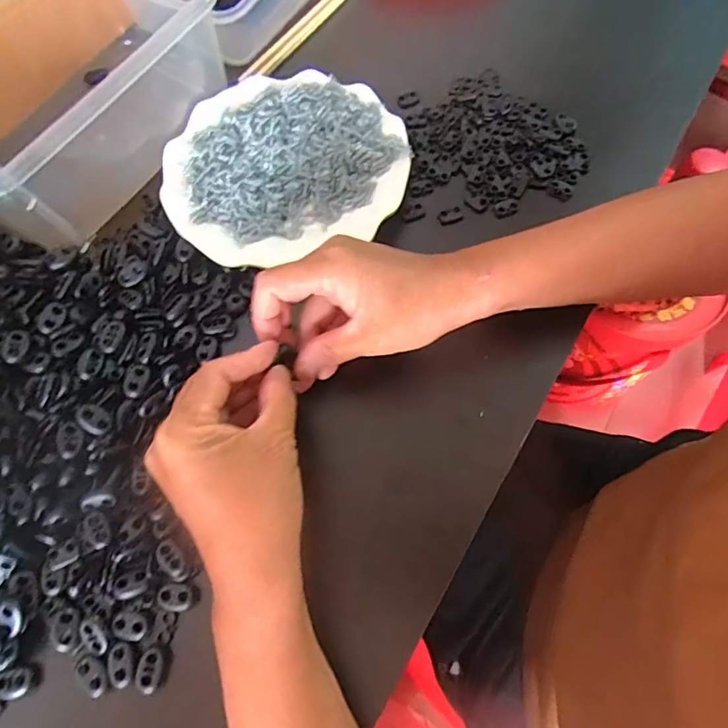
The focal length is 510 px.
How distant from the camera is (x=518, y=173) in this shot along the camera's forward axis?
0.40 m

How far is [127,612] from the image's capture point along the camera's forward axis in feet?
0.94

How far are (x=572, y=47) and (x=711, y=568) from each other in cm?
59.5

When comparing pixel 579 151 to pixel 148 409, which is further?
pixel 579 151

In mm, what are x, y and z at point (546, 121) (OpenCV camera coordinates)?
(147, -195, 413)

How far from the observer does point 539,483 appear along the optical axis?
46.9cm

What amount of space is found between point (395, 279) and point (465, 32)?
483mm

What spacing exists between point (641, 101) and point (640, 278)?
46.2 cm

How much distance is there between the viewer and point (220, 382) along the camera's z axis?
0.27 m

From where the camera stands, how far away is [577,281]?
307 mm

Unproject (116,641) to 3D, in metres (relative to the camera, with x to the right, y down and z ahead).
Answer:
(-0.137, 0.153, 0.283)

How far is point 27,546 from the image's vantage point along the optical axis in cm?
28.7

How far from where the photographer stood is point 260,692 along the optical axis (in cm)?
22.1

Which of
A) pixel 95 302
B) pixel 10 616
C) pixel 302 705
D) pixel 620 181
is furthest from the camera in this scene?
pixel 620 181

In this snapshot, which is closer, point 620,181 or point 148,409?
point 148,409

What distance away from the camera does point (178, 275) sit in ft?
1.20

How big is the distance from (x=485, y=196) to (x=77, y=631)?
388 mm

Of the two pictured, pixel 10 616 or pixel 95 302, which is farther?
pixel 95 302

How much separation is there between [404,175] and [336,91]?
3.90 inches

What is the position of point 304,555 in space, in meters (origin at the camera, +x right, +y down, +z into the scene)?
(-0.038, 0.122, 0.328)

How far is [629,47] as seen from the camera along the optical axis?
57.2 cm

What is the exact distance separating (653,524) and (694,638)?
10.8 cm

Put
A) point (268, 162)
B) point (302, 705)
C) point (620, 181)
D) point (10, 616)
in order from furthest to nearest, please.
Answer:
point (620, 181), point (268, 162), point (10, 616), point (302, 705)
